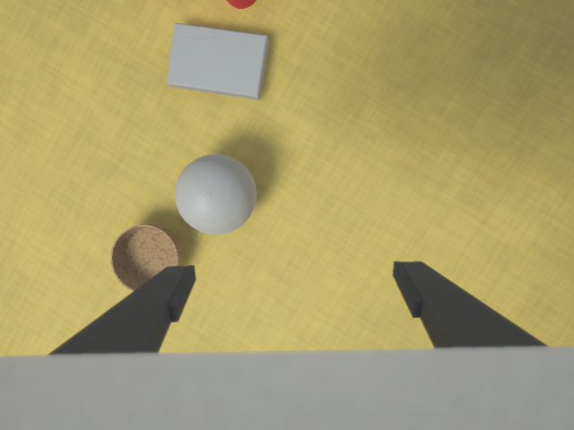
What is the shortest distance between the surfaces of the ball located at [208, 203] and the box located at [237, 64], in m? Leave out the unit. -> 0.04
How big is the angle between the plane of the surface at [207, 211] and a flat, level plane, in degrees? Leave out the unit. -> 23
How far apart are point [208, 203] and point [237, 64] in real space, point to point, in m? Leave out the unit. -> 0.08
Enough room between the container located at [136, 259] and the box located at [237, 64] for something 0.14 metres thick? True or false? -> false
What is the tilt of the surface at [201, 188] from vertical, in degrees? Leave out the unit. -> 80
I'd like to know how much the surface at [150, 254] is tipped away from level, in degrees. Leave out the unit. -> 0
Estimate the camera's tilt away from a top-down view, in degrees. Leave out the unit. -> 6
